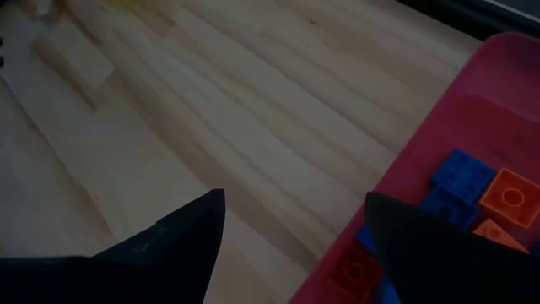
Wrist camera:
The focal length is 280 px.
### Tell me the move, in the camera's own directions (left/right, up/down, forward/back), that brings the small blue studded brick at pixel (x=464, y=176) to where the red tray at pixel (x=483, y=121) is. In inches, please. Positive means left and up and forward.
(-1, +2, +1)

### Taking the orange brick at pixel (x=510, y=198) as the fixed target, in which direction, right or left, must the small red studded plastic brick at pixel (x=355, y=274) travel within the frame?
right

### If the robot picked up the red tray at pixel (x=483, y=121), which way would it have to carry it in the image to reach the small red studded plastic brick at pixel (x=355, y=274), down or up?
down

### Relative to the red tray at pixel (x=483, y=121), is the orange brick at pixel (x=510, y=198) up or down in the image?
down

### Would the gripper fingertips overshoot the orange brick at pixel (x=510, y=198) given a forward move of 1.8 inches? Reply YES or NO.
NO

